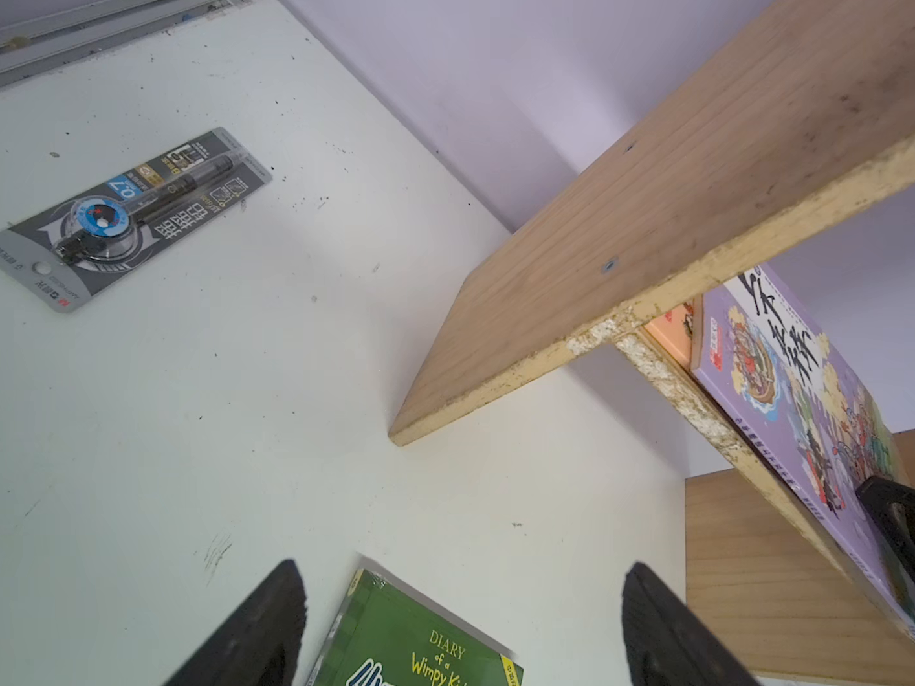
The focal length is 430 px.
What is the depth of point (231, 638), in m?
0.07
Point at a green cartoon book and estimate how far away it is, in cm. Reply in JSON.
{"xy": [398, 661], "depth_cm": 27.7}
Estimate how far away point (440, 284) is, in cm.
44.6
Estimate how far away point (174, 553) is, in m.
0.24
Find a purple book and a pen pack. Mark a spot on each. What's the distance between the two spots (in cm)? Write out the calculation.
Purple book: at (769, 367), depth ≈ 25.2 cm
Pen pack: at (74, 248), depth ≈ 26.5 cm
Gap across the image ≈ 42.0 cm
Depth gap = 26.5 - 25.2 = 1.3 cm
Straight-line distance = √(gap across the image² + depth gap²) = √(42.0² + 1.3²) = 42.0 cm
